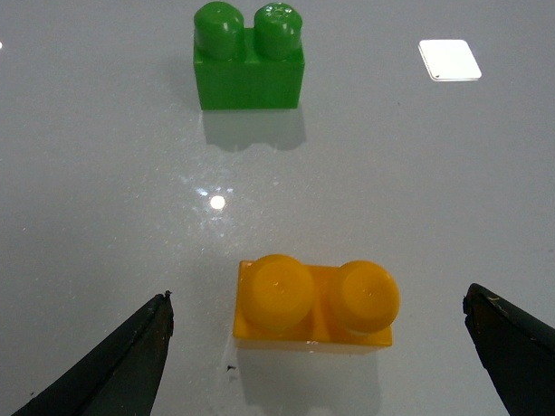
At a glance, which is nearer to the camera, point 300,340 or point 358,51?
point 300,340

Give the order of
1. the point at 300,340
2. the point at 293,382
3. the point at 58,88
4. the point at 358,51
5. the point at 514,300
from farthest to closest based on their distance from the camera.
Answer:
the point at 358,51 > the point at 58,88 > the point at 514,300 > the point at 293,382 > the point at 300,340

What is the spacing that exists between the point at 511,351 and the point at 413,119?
200mm

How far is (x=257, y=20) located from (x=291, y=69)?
32 millimetres

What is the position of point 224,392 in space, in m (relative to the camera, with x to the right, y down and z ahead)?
(-0.025, 0.087, 0.168)

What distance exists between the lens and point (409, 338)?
18.5 centimetres

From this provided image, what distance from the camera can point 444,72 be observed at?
278mm

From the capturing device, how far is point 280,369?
0.571ft

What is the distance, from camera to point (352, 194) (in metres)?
0.222

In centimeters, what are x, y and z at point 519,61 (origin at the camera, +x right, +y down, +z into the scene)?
(19.5, -11.9, 29.2)

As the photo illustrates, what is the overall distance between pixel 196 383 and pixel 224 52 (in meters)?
0.171

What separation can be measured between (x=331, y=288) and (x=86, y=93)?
0.211 m

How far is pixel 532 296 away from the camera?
202mm

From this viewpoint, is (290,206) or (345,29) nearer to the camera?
(290,206)

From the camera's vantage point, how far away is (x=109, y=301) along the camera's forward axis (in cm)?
18.3

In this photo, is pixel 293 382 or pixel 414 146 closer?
pixel 293 382

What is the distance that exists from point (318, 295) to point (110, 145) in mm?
164

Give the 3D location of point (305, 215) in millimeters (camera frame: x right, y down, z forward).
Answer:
(16, 5, 213)

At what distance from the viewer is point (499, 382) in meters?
0.088

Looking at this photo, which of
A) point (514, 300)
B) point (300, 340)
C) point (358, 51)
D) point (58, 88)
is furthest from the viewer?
point (358, 51)

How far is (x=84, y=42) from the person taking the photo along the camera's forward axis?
0.855 ft

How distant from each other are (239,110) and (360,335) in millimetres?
165

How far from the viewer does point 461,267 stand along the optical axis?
0.206m
